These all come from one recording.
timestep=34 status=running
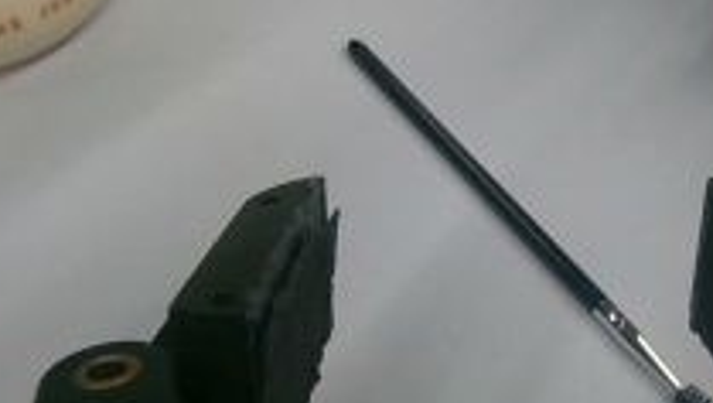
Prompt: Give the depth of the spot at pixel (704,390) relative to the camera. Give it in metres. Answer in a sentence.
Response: I'd estimate 0.185 m.

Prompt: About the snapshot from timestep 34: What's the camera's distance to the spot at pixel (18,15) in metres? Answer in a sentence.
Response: Its depth is about 0.208 m.

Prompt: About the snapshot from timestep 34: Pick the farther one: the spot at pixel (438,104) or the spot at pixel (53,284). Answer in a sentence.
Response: The farther one is the spot at pixel (438,104).

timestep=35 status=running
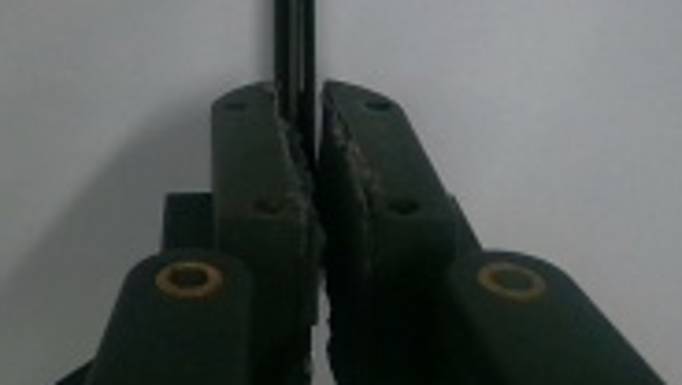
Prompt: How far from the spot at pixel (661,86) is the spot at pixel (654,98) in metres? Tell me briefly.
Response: Just about 0.002 m.

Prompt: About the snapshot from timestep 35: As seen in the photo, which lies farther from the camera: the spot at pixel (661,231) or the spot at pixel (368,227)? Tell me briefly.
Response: Probably the spot at pixel (661,231).

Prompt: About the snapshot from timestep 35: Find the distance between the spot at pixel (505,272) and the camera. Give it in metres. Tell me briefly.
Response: About 0.073 m from the camera.

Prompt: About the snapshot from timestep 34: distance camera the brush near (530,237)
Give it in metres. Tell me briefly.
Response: Roughly 0.209 m from the viewpoint.

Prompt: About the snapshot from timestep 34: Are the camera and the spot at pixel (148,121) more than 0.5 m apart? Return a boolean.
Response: false

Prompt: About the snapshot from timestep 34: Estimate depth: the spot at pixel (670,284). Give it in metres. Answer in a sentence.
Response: The spot at pixel (670,284) sits about 0.208 m away.

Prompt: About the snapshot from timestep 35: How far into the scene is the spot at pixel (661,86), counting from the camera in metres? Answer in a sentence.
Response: The camera is 0.124 m from the spot at pixel (661,86).

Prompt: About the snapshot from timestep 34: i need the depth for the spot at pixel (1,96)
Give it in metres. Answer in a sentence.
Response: The camera is 0.222 m from the spot at pixel (1,96).

